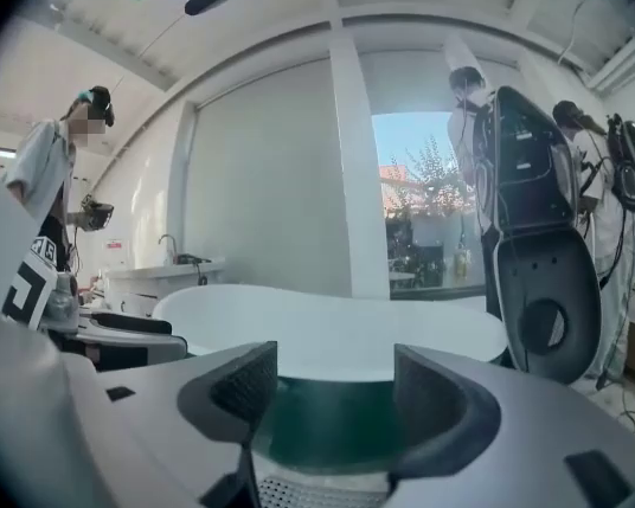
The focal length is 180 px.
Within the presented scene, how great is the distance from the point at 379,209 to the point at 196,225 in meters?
1.46

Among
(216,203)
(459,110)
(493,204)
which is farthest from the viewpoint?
(216,203)

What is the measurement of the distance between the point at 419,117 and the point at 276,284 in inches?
58.47

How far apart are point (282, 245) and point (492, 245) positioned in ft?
3.63

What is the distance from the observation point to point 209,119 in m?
1.38

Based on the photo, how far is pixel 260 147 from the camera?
1217mm

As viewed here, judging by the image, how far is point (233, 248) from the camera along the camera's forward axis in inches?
50.55

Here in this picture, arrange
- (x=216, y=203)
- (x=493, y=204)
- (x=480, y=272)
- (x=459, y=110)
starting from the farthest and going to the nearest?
(x=216, y=203)
(x=480, y=272)
(x=459, y=110)
(x=493, y=204)

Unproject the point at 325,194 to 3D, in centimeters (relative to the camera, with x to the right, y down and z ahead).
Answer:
(4.4, -37.2, 109.3)

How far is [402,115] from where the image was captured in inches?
36.85

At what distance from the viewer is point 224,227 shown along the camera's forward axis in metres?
1.31

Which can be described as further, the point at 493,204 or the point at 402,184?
the point at 402,184

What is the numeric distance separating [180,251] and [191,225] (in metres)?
0.25

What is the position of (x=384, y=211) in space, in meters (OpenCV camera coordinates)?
(0.346, -0.225, 0.879)

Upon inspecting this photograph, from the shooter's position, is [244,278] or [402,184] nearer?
[402,184]

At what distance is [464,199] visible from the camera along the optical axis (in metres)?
0.92

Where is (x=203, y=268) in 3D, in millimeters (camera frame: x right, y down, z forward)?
(-638, 77, 921)

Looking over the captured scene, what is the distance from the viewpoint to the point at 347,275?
106.7 cm

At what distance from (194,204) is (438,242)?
76.94 inches

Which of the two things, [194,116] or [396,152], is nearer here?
[396,152]

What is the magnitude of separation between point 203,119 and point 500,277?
8.203ft

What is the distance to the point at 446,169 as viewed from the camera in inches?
35.02

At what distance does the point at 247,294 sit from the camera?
907 mm
